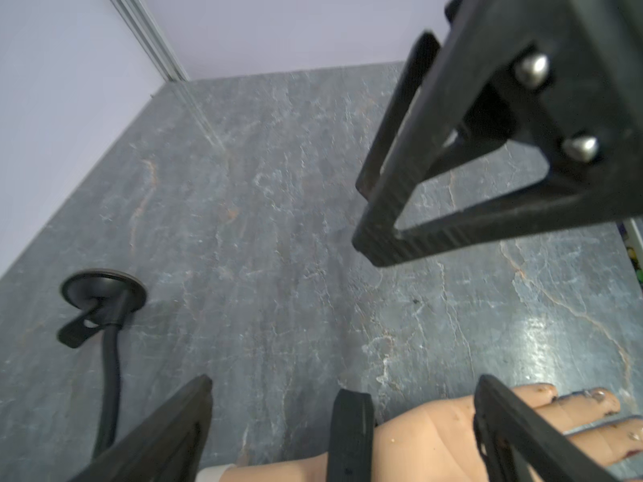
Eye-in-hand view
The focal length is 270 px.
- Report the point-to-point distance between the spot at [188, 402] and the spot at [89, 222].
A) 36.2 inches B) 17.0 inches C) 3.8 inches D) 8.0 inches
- B)
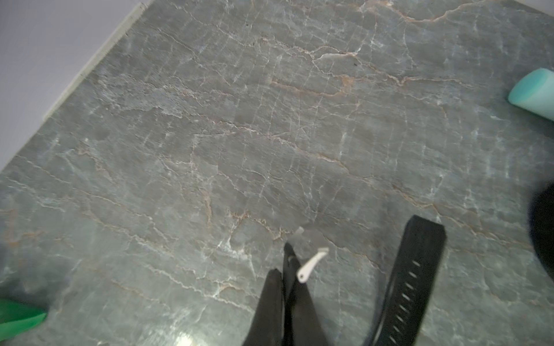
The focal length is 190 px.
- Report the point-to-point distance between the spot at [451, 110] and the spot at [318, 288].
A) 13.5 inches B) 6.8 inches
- B)
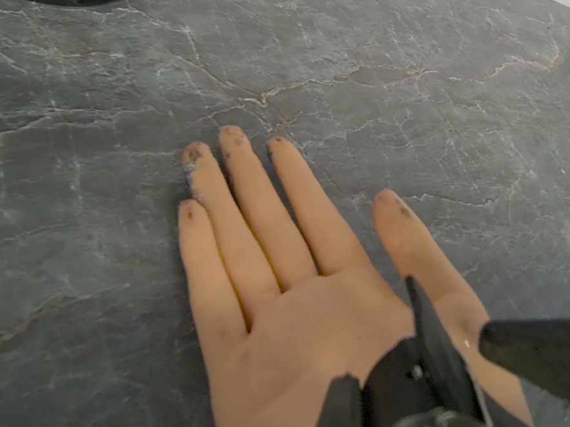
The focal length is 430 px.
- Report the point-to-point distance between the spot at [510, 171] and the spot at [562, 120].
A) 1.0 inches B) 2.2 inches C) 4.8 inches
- C)
